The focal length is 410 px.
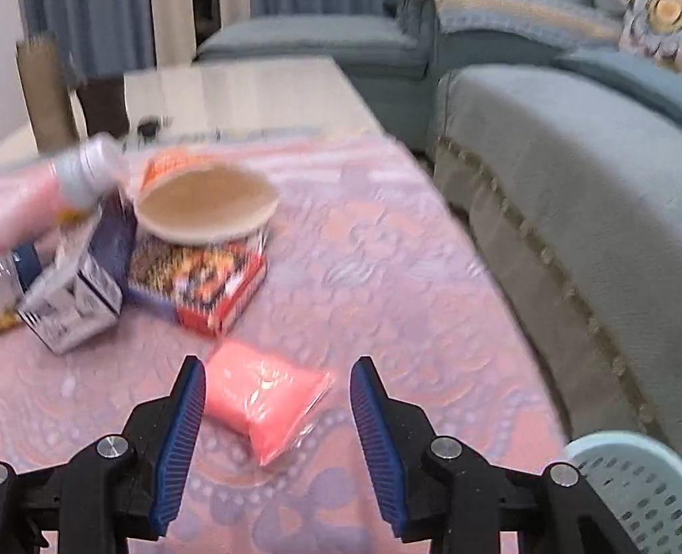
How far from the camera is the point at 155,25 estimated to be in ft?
5.815

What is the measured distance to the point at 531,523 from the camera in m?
0.068

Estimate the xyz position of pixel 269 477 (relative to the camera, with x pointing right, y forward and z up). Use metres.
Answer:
(-0.029, 0.163, -0.088)

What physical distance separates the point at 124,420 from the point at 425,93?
4.228 feet

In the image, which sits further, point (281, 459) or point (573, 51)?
point (573, 51)

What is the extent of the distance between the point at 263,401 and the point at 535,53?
47.10 inches

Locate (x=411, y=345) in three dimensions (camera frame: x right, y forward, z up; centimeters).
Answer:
(4.0, 22.6, -3.8)

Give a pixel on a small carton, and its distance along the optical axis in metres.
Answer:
(75, 299), 0.186 metres

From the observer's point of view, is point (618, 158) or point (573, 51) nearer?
point (618, 158)

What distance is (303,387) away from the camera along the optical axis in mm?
182

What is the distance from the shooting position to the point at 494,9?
896 mm

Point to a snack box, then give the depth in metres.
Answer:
(202, 276), 0.240 metres

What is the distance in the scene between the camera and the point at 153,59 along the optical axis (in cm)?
189.3

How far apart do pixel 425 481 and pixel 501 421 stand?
0.134 metres

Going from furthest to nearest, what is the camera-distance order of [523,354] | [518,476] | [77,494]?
[523,354]
[518,476]
[77,494]

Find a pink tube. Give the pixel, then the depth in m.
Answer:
[41,200], 0.224 m

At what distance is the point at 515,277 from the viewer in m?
0.781

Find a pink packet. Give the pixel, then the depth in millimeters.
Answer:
[265,398], 174 millimeters

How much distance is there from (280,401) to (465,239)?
0.674 feet

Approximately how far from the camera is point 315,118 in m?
0.565

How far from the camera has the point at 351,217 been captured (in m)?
0.331

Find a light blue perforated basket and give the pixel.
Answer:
(643, 510)

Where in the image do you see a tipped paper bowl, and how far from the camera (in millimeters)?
(205, 205), 260 millimeters
